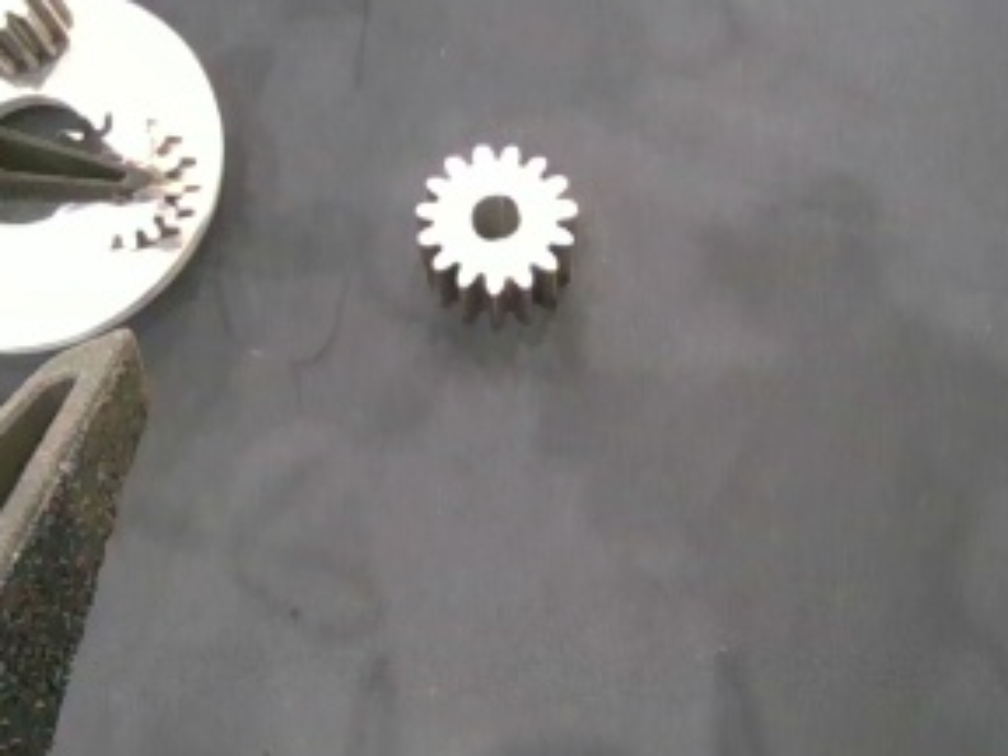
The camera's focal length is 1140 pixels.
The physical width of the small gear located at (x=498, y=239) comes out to 1.8 in.
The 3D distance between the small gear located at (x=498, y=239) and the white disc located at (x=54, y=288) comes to 6.0 in.
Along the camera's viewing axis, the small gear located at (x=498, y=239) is 13.8 in out.
